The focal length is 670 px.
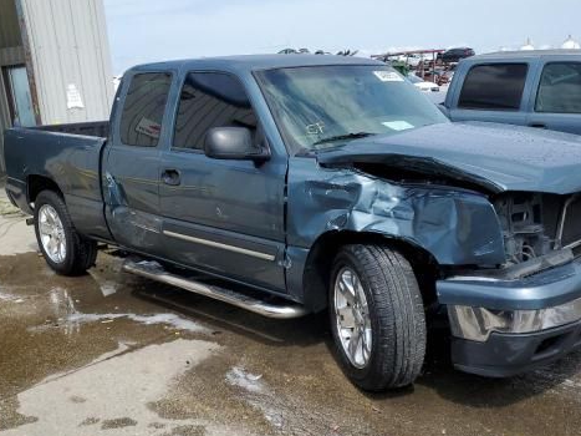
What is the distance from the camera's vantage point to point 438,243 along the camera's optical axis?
3.12 m

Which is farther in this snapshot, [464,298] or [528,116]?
[528,116]

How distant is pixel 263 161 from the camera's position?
3934 millimetres

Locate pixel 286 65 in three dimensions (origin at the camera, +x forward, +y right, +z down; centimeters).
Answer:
(438, -2, -98)

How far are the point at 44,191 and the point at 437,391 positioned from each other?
13.8 feet

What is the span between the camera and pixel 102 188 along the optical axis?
5346 mm

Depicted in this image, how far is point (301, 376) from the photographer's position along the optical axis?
3.93m

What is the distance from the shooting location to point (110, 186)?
5249mm

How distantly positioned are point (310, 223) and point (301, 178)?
253mm

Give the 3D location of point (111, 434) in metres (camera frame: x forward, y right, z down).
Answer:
(3.43, -0.90, 1.09)

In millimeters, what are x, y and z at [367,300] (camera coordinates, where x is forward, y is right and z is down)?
(3364, 388, 416)

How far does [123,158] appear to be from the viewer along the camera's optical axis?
16.6 ft

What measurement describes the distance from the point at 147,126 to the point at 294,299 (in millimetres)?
1818

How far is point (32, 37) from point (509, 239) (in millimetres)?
8933

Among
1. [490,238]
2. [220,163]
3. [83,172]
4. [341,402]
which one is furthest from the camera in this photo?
[83,172]

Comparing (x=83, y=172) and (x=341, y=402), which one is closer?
(x=341, y=402)

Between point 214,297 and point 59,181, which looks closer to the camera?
point 214,297

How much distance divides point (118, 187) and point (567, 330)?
3409 millimetres

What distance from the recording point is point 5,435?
11.4ft

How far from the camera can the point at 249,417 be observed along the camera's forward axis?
11.5 ft

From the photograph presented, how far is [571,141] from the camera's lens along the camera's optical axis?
12.4 ft

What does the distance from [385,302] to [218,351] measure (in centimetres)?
150

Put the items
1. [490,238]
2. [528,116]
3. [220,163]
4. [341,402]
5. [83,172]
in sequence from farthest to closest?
[528,116] → [83,172] → [220,163] → [341,402] → [490,238]
